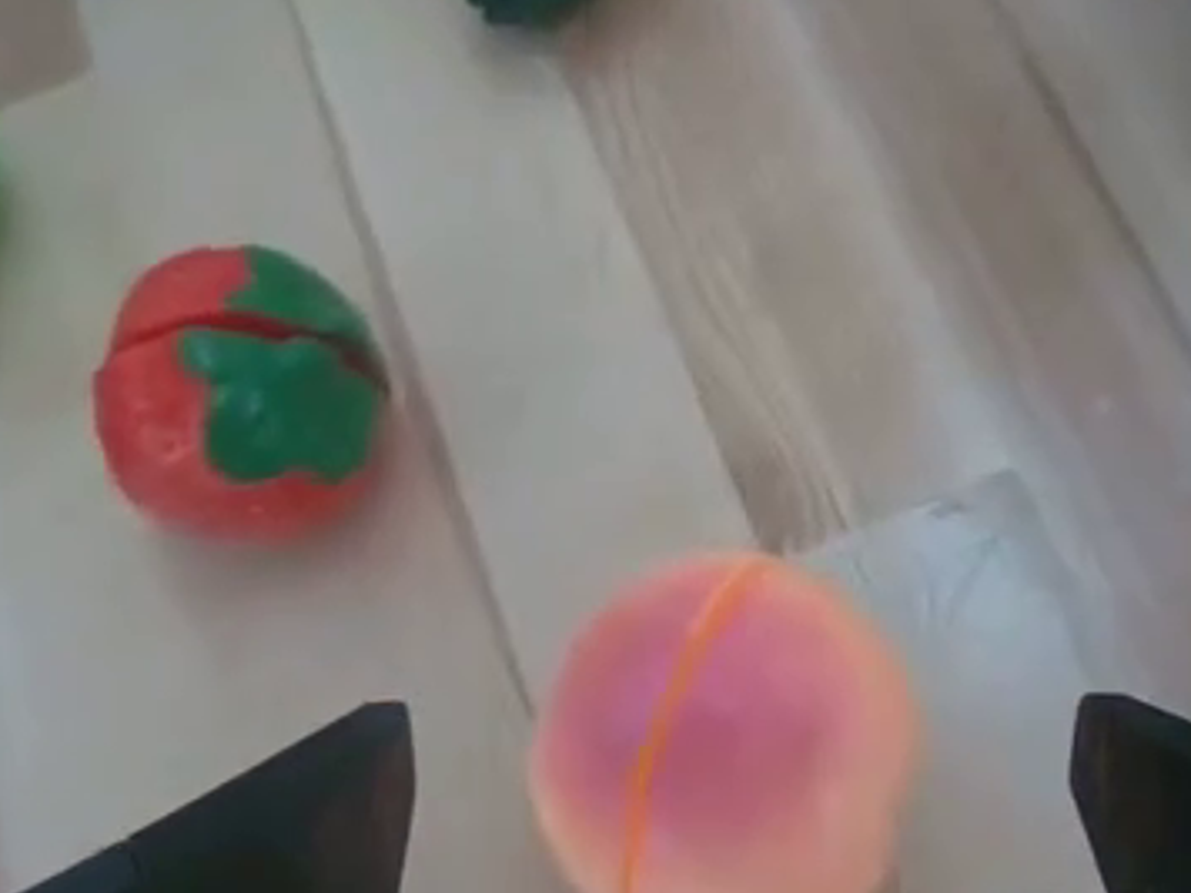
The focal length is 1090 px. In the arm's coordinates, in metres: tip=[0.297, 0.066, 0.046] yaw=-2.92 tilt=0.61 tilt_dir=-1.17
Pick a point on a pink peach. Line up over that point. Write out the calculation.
Pink peach: pixel (724, 760)
Where the gripper would land: (752, 749)
Gap right in the picture ≈ -0.003 m
Gap up in the picture ≈ -0.001 m
Picture right, in the arm's axes = (cos(yaw), sin(yaw)) = (cos(-2.92), sin(-2.92)) = (-0.976, -0.220)
Picture up, in the arm's axes = (-sin(yaw), cos(yaw)) = (0.220, -0.976)
Move = gap right * picture right + gap up * picture up = -0.003 * (-0.976, -0.220) + (-0.001) * (0.220, -0.976) = (0.003, 0.002) m
Goal = tip + move = (0.297, 0.066) + (0.003, 0.002) = (0.300, 0.068) m
Length of the move = sqrt(0.003^2 + 0.002^2) = 0.004 m
Lined up before the move (within 0.02 m)? 0.004 < 0.02, so yes
